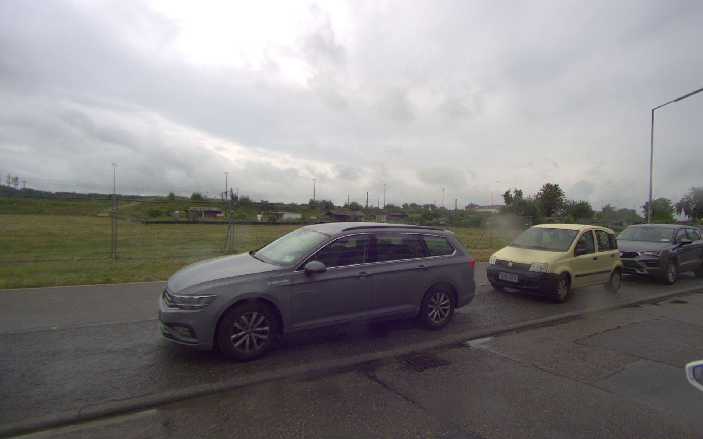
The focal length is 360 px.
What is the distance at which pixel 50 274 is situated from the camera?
24.5 feet

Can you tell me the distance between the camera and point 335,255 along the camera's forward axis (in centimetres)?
462

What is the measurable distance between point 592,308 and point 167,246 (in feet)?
45.4

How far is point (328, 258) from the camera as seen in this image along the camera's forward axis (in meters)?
4.50

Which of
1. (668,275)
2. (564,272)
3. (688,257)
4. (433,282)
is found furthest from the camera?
(688,257)

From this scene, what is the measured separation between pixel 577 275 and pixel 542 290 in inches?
46.0

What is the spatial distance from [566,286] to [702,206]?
335 ft

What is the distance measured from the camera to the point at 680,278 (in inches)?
421

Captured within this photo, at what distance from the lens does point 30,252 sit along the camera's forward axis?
1078 centimetres

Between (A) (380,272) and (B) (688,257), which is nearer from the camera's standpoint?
(A) (380,272)

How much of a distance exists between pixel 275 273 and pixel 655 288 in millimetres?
9945

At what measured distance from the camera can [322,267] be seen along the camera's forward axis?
14.4ft

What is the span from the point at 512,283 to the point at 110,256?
10.9 m

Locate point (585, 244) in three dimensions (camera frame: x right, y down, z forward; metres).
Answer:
(4.92, 0.46, 7.68)

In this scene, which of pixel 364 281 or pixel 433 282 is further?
pixel 433 282

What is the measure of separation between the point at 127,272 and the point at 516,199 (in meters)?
76.3

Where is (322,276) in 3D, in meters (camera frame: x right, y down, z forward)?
(-0.39, 0.64, 4.39)

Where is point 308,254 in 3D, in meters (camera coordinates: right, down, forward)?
(-0.56, 0.38, 4.46)

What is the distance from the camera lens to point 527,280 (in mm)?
7073

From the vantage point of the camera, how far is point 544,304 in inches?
276

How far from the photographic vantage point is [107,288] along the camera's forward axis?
6.70m

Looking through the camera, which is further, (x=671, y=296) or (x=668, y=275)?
(x=668, y=275)

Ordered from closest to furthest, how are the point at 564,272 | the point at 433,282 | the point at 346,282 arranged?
the point at 346,282, the point at 433,282, the point at 564,272
